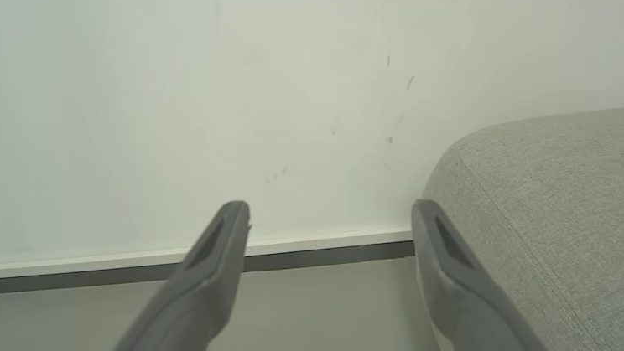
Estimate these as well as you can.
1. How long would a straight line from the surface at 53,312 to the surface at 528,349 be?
Approx. 874 mm
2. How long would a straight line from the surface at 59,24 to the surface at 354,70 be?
Approx. 409 mm
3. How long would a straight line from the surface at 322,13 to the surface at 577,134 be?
Approx. 356 mm
